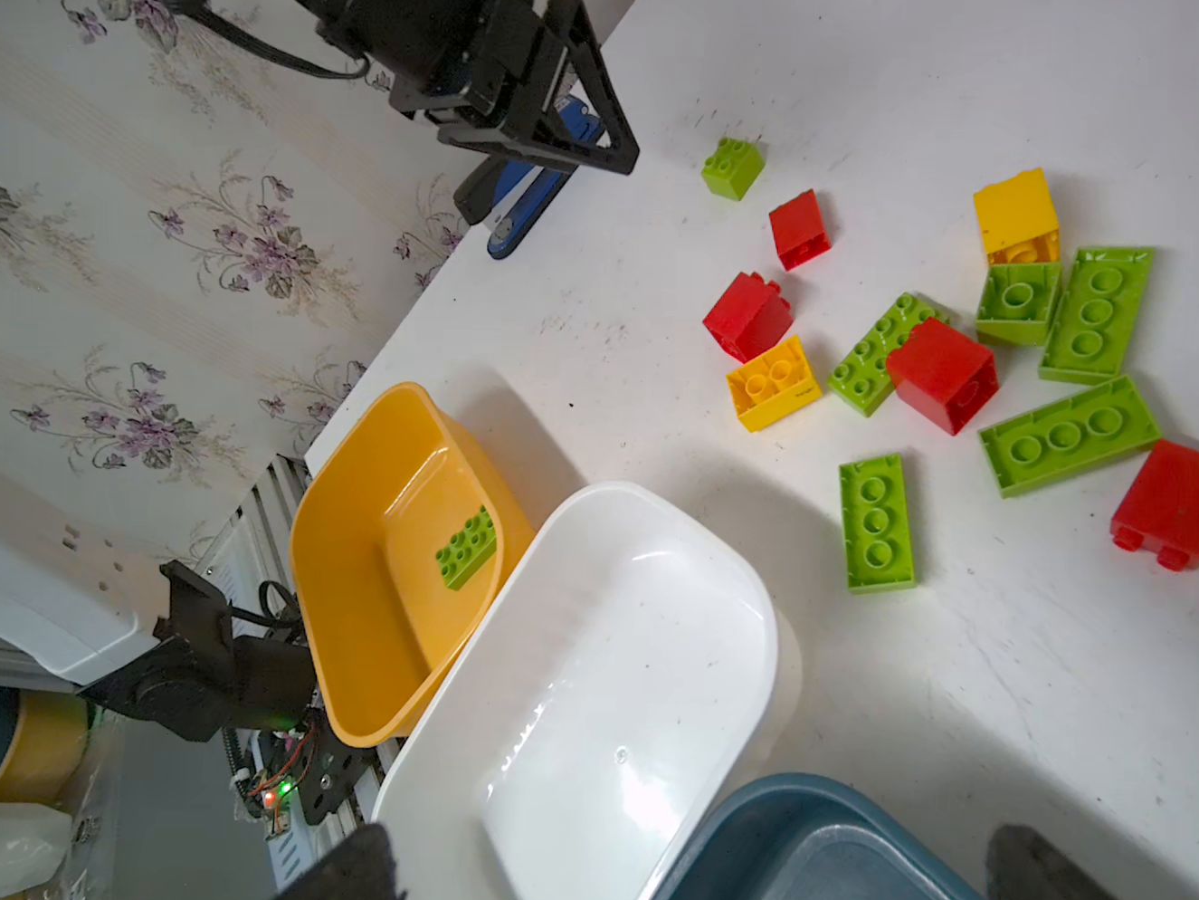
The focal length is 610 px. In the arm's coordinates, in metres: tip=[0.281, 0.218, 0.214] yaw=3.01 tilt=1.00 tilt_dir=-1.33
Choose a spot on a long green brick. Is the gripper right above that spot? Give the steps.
Long green brick: at (1094, 427)
Spot straight below the gripper: (885, 829)
Gap right in the image: about 0.100 m
Gap up in the image: about 0.147 m
Image right, in the arm's axes = (cos(yaw), sin(yaw)) = (cos(3.01), sin(3.01)) = (-0.991, 0.131)
Image up, in the arm's axes = (-sin(yaw), cos(yaw)) = (-0.131, -0.991)
Move = gap right * image right + gap up * image up = 0.100 * (-0.991, 0.131) + 0.147 * (-0.131, -0.991) = (-0.118, -0.133) m
Goal = tip + move = (0.281, 0.218) + (-0.118, -0.133) = (0.163, 0.085) m
Length of the move = sqrt((-0.118)^2 + (-0.133)^2) = 0.178 m
Lined up (within 0.02 m)? 0.178 >= 0.02, so no
